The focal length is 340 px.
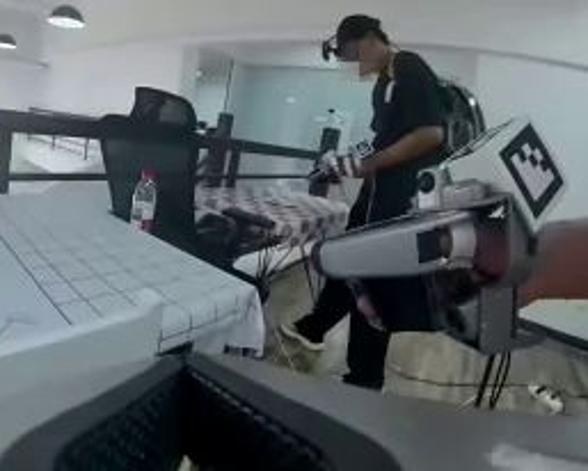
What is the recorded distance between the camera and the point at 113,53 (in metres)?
3.949

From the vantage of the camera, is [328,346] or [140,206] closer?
[140,206]

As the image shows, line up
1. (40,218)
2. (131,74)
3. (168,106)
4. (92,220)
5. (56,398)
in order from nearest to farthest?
(56,398)
(40,218)
(92,220)
(168,106)
(131,74)

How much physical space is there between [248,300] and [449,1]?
336.4cm

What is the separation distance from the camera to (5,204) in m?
0.746

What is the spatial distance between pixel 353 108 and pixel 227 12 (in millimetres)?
1791

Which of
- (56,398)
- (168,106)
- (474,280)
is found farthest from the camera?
(168,106)

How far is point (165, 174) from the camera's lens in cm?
132.2

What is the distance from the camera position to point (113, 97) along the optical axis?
403.8cm

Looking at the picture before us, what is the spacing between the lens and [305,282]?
2.890 metres

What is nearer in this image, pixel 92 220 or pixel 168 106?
pixel 92 220

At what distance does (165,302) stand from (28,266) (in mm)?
270

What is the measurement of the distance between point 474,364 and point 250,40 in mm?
3512

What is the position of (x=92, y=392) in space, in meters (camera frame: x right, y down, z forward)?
(-0.048, 0.042, 0.076)

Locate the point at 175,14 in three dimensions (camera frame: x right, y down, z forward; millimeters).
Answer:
(-1340, -2799, 3650)

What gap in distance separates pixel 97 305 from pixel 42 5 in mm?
6346

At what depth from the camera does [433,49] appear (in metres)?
2.912

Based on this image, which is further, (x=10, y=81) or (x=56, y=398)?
(x=10, y=81)

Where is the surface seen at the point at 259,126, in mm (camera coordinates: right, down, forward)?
(-359, -1264, 3943)

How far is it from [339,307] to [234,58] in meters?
3.351

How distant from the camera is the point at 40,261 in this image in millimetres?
537

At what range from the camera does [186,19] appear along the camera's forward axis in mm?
3617

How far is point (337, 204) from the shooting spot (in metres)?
2.142
